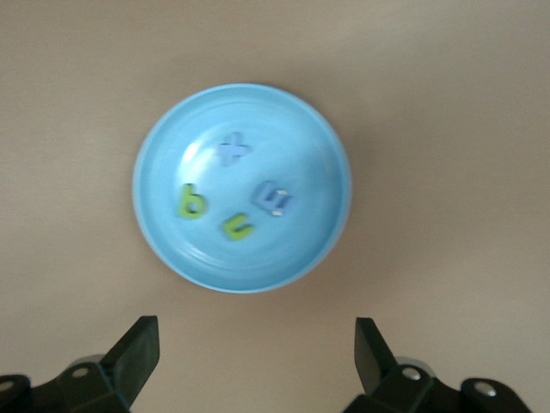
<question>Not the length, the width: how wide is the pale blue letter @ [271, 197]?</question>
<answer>0.025 m</answer>
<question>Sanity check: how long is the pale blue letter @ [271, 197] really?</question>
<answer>0.039 m</answer>
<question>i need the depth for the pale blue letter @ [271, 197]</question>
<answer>0.337 m</answer>
